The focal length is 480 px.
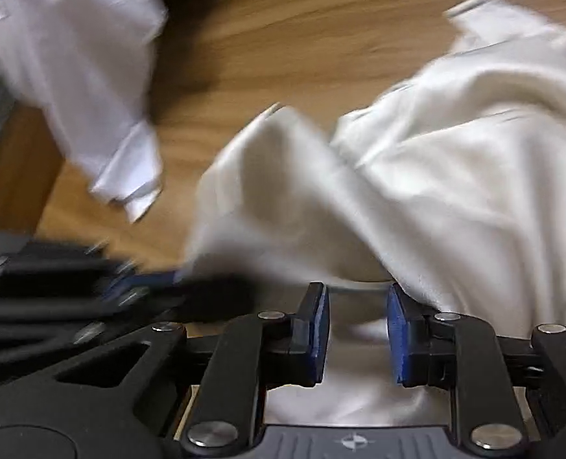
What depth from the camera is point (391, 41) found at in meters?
0.403

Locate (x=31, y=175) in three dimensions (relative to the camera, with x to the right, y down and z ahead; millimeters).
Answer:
(-474, -89, 811)

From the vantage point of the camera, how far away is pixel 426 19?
0.384 metres

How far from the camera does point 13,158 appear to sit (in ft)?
2.576

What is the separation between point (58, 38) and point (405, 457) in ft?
2.068

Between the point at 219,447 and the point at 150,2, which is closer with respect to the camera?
the point at 219,447

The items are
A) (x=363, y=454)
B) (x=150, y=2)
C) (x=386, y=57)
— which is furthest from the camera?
(x=150, y=2)

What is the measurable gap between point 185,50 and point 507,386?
692 millimetres

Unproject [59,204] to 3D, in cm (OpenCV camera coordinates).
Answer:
(-39.8, -3.5, 79.3)

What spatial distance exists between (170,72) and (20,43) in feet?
0.762

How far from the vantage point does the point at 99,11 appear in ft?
1.633

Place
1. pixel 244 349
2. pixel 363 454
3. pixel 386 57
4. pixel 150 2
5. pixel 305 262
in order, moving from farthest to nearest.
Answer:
pixel 150 2 → pixel 386 57 → pixel 305 262 → pixel 244 349 → pixel 363 454

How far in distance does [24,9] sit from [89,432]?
0.621 metres

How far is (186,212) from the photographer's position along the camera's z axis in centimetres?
51.6

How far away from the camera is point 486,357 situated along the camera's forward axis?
0.257 feet

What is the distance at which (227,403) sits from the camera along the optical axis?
0.068 m

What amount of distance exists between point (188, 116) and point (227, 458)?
56.9 centimetres

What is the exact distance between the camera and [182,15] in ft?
2.407

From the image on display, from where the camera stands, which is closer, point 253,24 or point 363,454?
point 363,454

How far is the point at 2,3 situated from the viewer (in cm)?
50.6

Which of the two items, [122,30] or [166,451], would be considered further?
[122,30]

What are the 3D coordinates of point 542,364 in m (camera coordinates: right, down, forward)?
(0.046, 0.026, 0.077)

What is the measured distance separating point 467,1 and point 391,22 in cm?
7.8
